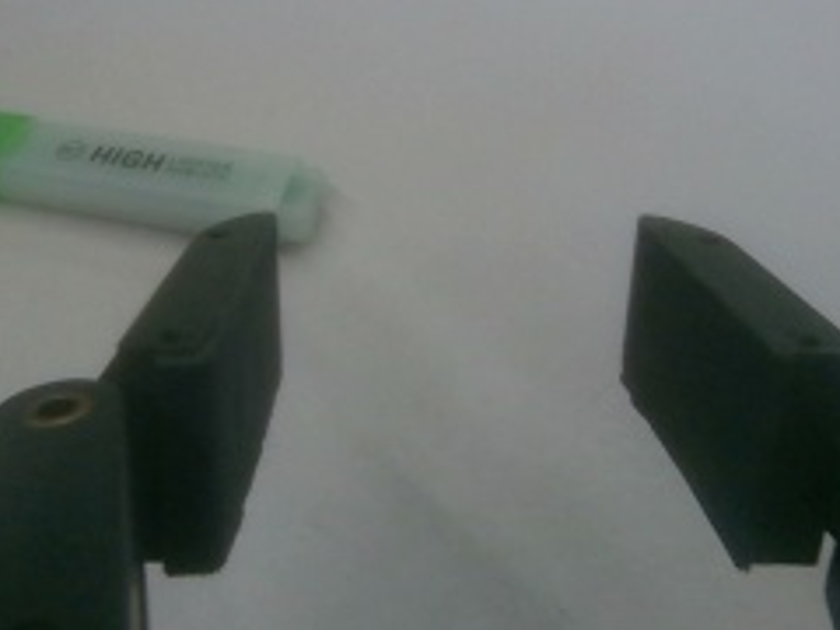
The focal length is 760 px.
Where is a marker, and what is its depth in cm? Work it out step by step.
Pixel: (162, 183)
Opposite edges: (84, 212), (97, 132)
Apparent span = sqrt((97 - 84)**2 + (212 - 132)**2) = 81 px
Actual span ~ 2.1 cm
Distance from the camera = focal length * actual span / apparent span = 760 * 2.1 / 81 = 19.7 cm
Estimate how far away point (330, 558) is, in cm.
14.2
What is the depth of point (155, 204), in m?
0.189
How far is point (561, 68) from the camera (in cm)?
24.5
